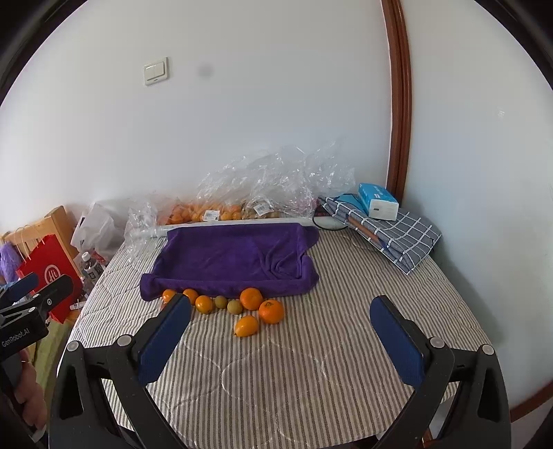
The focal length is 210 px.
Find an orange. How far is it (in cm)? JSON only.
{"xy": [250, 296], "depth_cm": 36.1}
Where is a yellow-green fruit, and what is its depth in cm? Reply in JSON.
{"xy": [235, 307], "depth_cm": 35.6}
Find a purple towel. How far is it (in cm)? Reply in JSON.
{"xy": [214, 261], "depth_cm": 48.1}
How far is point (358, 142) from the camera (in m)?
0.64
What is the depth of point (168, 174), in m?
0.64
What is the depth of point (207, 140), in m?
0.60
